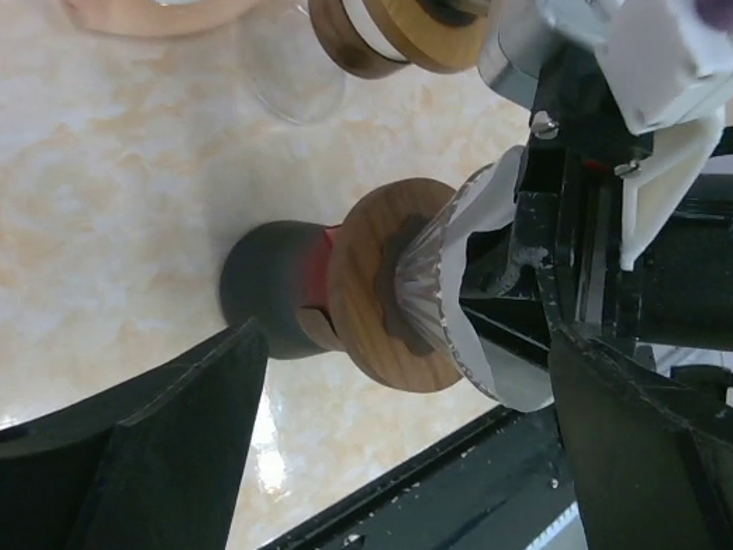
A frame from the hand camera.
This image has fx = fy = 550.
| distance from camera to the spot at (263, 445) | 35.9 cm. |
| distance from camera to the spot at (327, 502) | 38.4 cm. |
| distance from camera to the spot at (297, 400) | 37.5 cm. |
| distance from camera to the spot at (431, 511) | 43.6 cm. |
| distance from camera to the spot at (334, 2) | 28.2 cm. |
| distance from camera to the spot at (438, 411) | 45.0 cm. |
